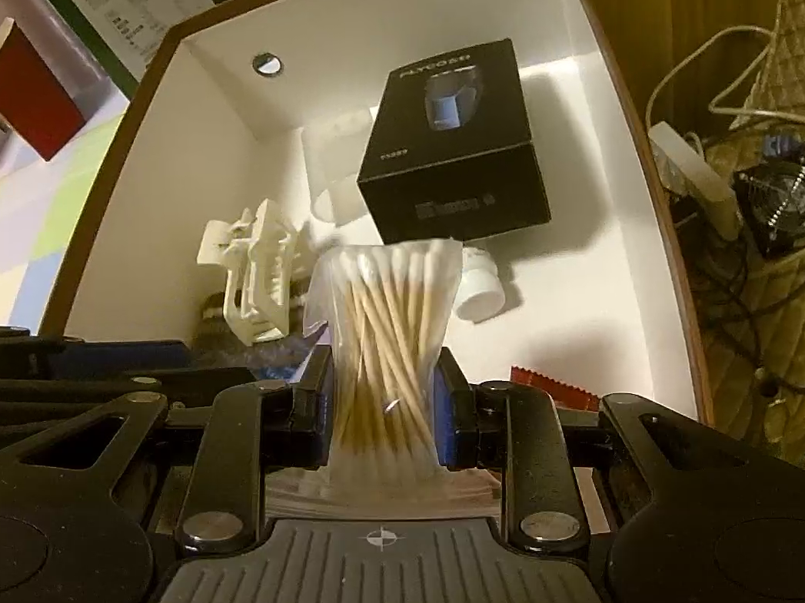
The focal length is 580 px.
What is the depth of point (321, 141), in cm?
39.6
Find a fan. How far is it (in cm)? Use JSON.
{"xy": [786, 202], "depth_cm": 52.7}
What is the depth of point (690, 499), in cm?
5.7
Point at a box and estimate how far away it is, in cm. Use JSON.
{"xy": [448, 167], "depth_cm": 24.1}
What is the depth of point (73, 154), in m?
0.563
